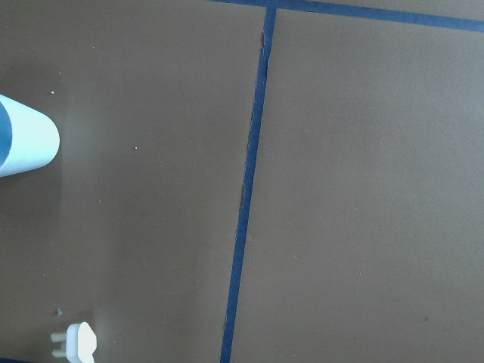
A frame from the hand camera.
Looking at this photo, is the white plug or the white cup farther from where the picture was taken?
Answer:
the white plug
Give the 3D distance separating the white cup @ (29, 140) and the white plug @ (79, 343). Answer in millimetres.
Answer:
196mm
